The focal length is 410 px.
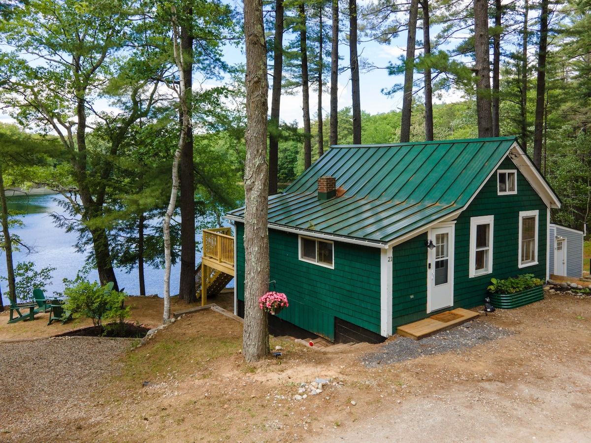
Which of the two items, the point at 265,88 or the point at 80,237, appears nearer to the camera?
the point at 265,88

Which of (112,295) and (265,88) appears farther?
(112,295)

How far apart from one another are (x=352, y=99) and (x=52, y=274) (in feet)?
65.2

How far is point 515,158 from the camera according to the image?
9711mm

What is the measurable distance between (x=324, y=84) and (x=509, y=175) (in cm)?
1696

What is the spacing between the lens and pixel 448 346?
7.06 m

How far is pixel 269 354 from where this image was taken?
7051 mm

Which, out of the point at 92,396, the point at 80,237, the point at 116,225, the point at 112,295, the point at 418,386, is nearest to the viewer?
the point at 418,386

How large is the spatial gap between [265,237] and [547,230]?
325 inches

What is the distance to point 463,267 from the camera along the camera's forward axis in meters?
8.95

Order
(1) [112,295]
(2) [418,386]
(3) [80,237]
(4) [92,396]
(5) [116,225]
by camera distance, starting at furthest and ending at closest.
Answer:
(3) [80,237] → (5) [116,225] → (1) [112,295] → (4) [92,396] → (2) [418,386]

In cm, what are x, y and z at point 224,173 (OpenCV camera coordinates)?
(-317, -215, 1850)

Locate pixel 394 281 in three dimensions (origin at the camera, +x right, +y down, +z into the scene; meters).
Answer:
(1.85, 1.13, 7.75)

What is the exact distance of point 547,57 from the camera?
58.3ft

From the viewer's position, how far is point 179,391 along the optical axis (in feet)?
20.5

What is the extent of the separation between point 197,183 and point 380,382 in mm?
12138

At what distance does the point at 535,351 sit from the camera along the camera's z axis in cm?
684

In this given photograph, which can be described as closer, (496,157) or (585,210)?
(496,157)

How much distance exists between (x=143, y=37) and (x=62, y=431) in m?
10.5

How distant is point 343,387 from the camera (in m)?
5.62

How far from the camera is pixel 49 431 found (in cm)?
534

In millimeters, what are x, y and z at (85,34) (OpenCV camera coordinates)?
(-7709, -6893, 15180)

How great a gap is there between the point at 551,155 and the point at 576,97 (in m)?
5.58
